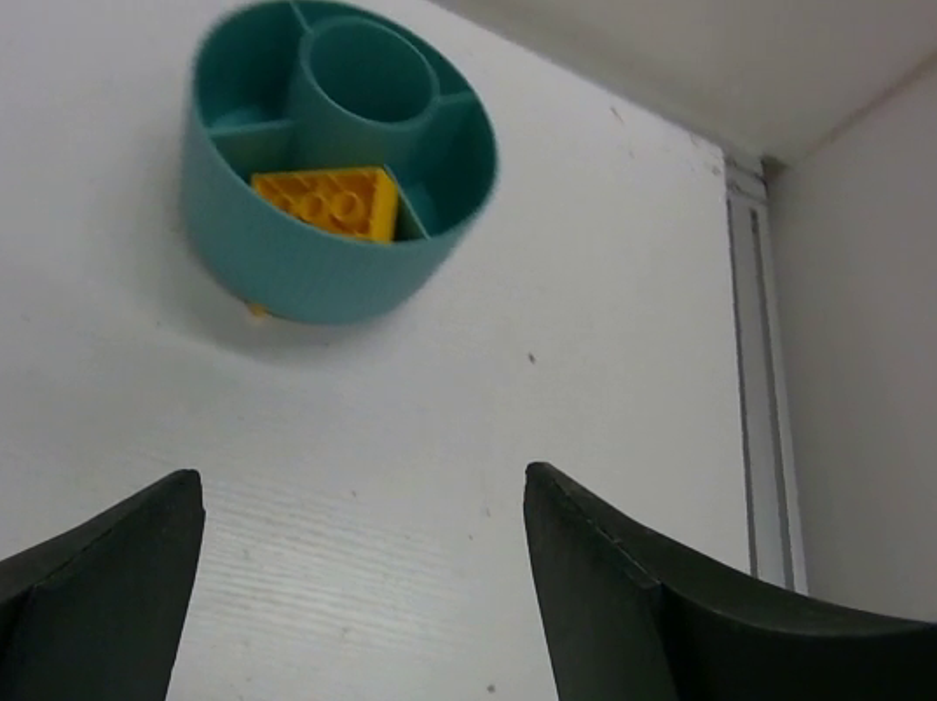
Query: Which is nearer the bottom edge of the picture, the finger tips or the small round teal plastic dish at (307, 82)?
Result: the finger tips
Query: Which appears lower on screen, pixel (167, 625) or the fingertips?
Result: pixel (167, 625)
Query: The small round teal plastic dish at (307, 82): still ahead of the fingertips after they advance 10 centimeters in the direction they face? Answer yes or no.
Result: yes
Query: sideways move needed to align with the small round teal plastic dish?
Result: left 2.7 centimeters
